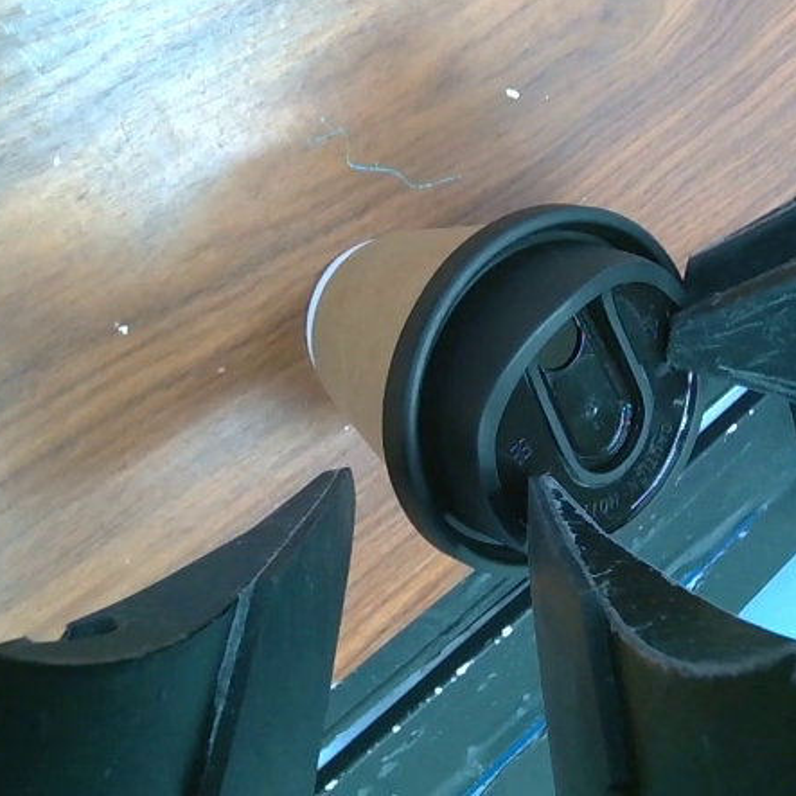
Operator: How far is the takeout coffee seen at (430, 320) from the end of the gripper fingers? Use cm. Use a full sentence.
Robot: The Euclidean distance from the gripper fingertips to the takeout coffee seen at (430, 320) is 3.5 centimeters.
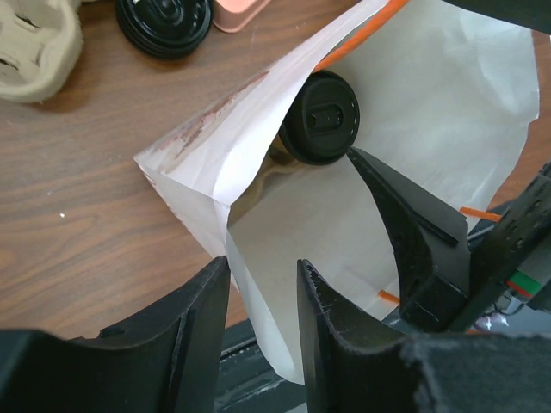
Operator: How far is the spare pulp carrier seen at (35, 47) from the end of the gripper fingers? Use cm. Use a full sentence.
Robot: The Euclidean distance from the gripper fingertips to the spare pulp carrier seen at (35, 47) is 33.0 centimeters.
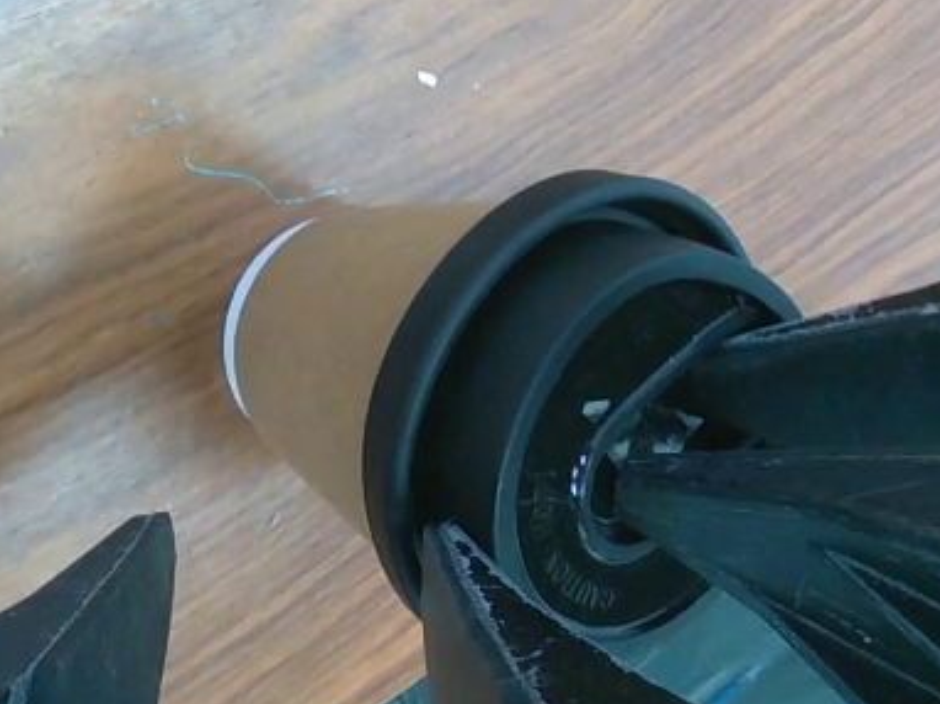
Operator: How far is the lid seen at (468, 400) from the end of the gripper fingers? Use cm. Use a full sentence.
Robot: The Euclidean distance from the gripper fingertips to the lid seen at (468, 400) is 3.4 centimeters.
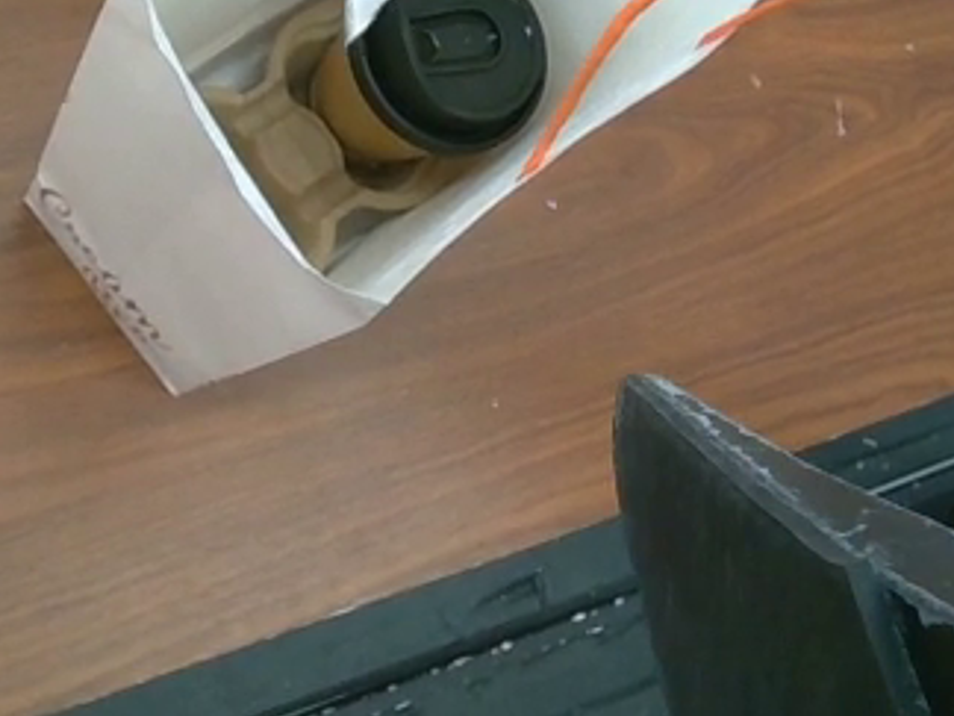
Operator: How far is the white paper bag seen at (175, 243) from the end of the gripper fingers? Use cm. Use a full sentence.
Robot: The Euclidean distance from the gripper fingertips to the white paper bag is 22.0 centimeters.
